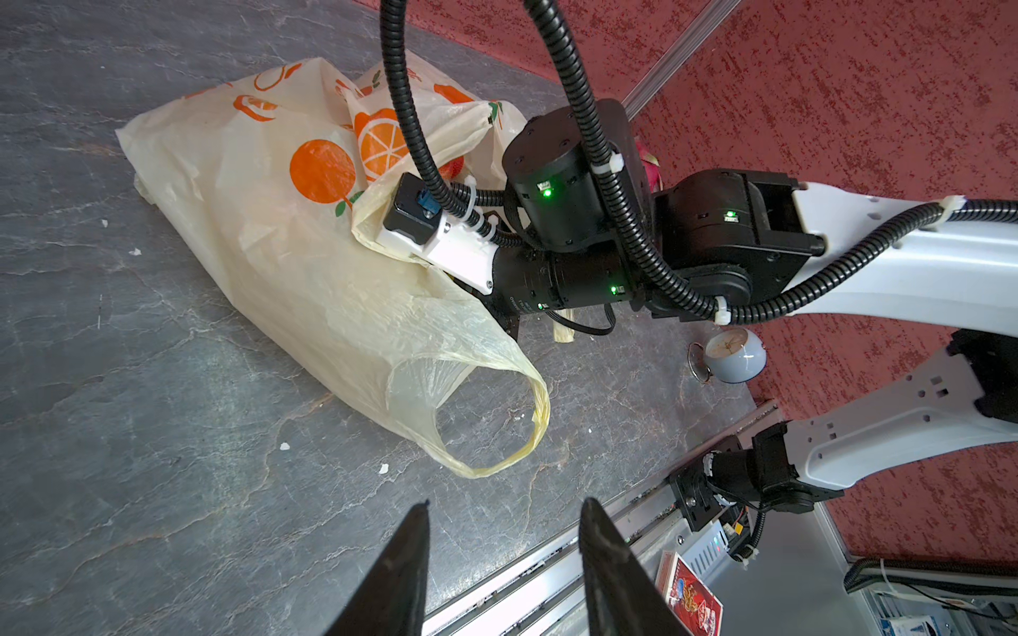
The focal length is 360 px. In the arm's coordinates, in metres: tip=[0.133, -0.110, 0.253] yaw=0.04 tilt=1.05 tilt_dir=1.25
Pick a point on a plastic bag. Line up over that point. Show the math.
Plastic bag: at (256, 160)
Spot straight below the gripper: (343, 517)
Error right in the image: about -0.109 m
Error up in the image: about 0.186 m
Image right, in the arm's axes = (cos(yaw), sin(yaw)) = (cos(0.04), sin(0.04)) = (0.999, 0.040)
Image up, in the arm's axes = (-sin(yaw), cos(yaw)) = (-0.040, 0.999)
Move = error right * image right + error up * image up = -0.109 * (0.999, 0.040) + 0.186 * (-0.040, 0.999) = (-0.116, 0.181) m
New position = tip + move = (0.133, -0.110) + (-0.116, 0.181) = (0.017, 0.071) m
Distance to move = sqrt((-0.116)^2 + 0.181^2) = 0.215 m
Already lined up (within 0.02 m)? 0.215 >= 0.02, so no
